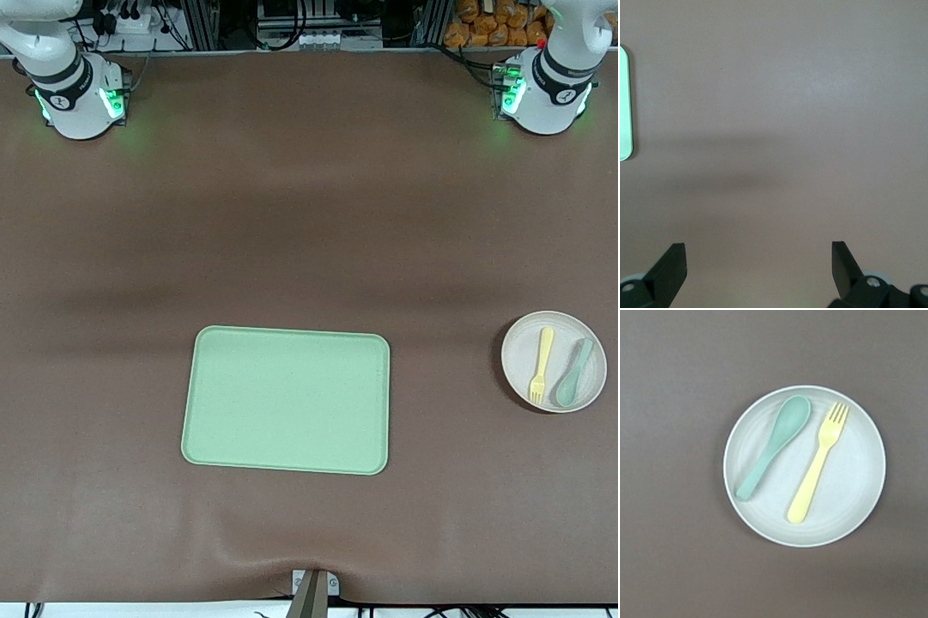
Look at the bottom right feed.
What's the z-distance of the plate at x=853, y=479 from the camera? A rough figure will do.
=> 59cm
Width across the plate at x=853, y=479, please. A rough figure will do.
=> 20cm
